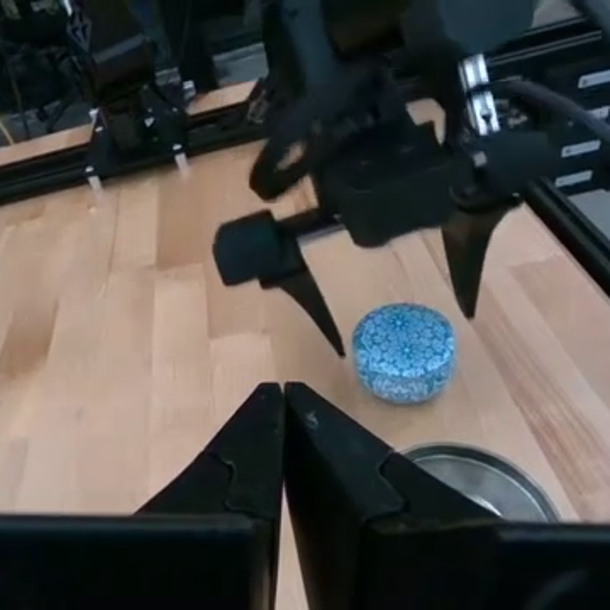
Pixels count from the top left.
What's the minimum gripper opening that fits around the blue holder?
Answer:
2 inches
